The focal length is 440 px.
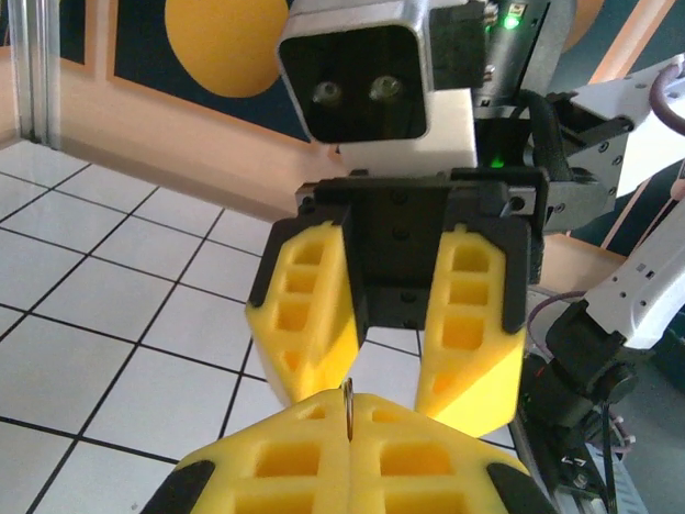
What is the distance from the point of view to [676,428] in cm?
58.2

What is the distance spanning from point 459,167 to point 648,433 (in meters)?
0.59

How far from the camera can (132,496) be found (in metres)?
0.30

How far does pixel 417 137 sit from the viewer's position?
141 mm

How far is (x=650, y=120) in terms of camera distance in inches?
9.61

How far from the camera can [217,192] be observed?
724mm

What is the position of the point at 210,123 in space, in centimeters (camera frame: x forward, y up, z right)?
(67.0, 20.7, -20.5)

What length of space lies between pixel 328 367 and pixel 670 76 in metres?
0.28

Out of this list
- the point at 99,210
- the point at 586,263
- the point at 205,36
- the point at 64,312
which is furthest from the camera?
the point at 586,263

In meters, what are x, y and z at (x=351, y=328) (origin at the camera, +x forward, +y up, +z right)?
(0.159, -0.026, 0.003)

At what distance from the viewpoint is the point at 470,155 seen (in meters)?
0.16

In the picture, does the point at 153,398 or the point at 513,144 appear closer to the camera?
the point at 513,144

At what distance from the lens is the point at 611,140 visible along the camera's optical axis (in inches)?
9.30

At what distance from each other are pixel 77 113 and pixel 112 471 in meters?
0.58

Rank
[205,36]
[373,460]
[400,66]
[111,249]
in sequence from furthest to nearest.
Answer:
1. [205,36]
2. [111,249]
3. [400,66]
4. [373,460]

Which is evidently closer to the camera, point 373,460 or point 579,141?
point 373,460

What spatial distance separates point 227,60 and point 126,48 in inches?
5.75

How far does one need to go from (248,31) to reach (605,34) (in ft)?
1.61

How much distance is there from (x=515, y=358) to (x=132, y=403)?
1.116ft

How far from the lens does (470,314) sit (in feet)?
0.39

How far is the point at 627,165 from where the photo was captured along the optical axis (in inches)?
9.96

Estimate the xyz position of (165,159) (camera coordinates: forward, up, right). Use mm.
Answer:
(698, 157, -287)
